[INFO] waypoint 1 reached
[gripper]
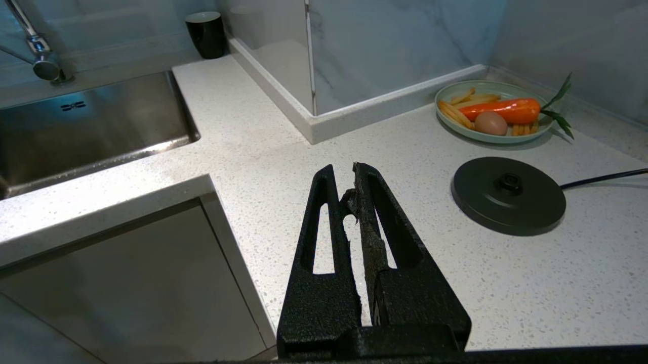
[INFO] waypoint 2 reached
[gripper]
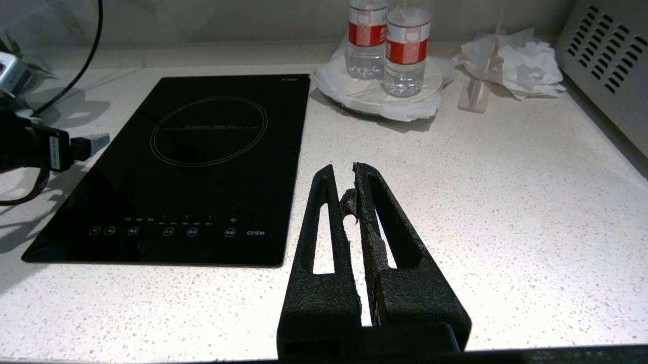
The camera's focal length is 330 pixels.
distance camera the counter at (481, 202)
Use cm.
It's 41.3 cm away.
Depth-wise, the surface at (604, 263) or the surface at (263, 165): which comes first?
The surface at (604, 263), by the look of it.
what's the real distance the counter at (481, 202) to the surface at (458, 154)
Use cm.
It comes to 8.9 cm.
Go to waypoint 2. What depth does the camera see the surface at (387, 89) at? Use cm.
It's about 54.3 cm away.
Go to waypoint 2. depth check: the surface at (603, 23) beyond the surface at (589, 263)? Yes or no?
Yes.
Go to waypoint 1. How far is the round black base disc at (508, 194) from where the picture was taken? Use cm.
The camera is 42.7 cm from the round black base disc at (508, 194).
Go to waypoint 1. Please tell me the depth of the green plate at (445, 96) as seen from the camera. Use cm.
The green plate at (445, 96) sits about 62.4 cm away.
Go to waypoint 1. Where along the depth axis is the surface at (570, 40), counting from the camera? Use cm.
53.8 cm.
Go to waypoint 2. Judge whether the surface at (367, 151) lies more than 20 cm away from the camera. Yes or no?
Yes.
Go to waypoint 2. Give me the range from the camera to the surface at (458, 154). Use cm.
Maybe 47.3 cm.
